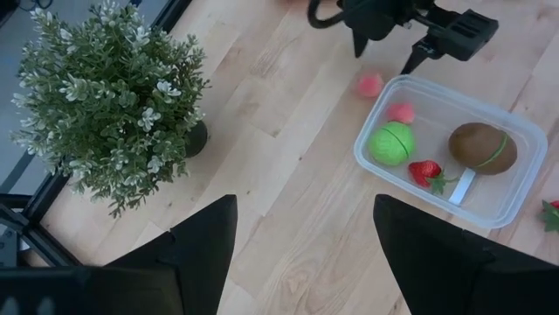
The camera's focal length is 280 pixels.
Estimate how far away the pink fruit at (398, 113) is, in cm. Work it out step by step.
Physical span ≈ 3.1 cm
Opposite edges: (387, 113), (414, 113)
Span in the image = 414 - 387 = 27 px
Depth = focal length * physical span / span in the image = 280 * 3.1 / 27 = 32.1 cm
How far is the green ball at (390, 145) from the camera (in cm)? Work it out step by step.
Physical span ≈ 5.5 cm
Opposite edges: (373, 158), (411, 131)
Span in the image = sqrt((411 - 373)^2 + (158 - 131)^2) = 47 px
Depth = focal length * physical span / span in the image = 280 * 5.5 / 47 = 32.8 cm
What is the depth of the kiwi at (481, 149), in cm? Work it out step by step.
Physical span ≈ 4.9 cm
Opposite edges: (472, 169), (493, 126)
Span in the image = sqrt((493 - 472)^2 + (169 - 126)^2) = 48 px
Depth = focal length * physical span / span in the image = 280 * 4.9 / 48 = 28.6 cm
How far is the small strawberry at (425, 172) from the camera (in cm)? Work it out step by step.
Physical span ≈ 4.4 cm
Opposite edges: (414, 163), (444, 186)
Span in the image = sqrt((444 - 414)^2 + (186 - 163)^2) = 38 px
Depth = focal length * physical span / span in the image = 280 * 4.4 / 38 = 32.4 cm
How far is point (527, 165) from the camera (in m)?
0.299
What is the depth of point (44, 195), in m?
0.429
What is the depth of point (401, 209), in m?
0.089
